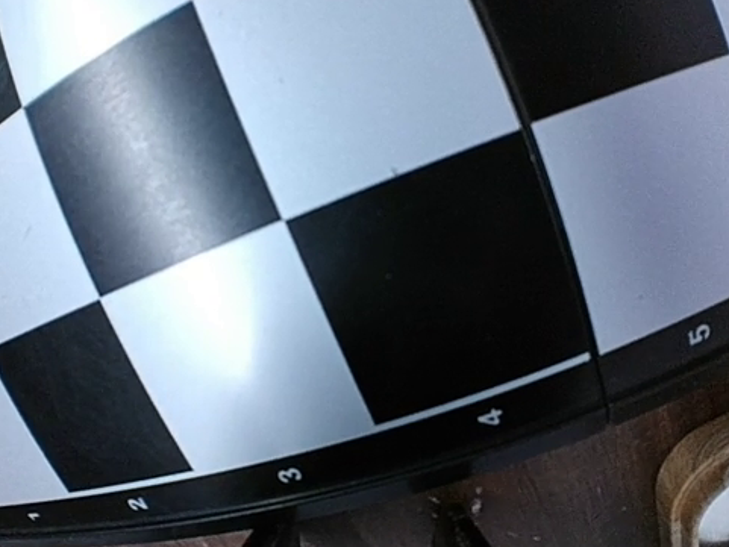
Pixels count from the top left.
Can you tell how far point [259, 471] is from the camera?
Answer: 0.081 m.
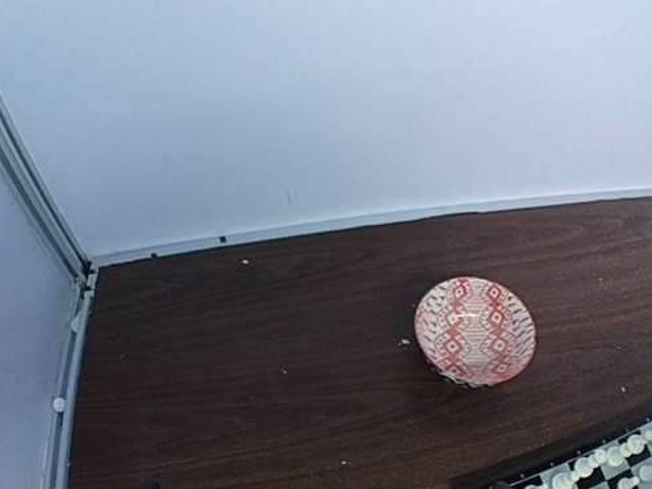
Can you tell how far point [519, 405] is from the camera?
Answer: 0.387 m.
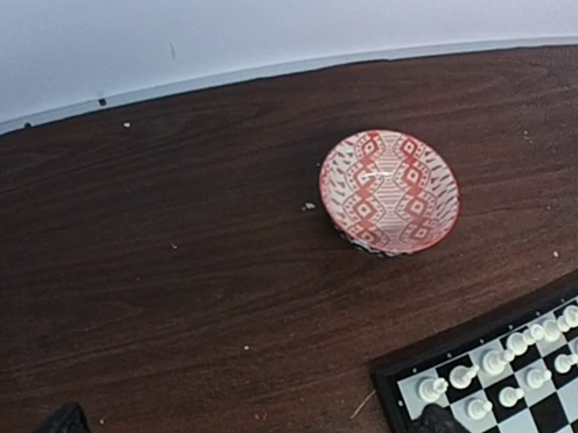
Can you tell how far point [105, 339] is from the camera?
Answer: 0.349 m.
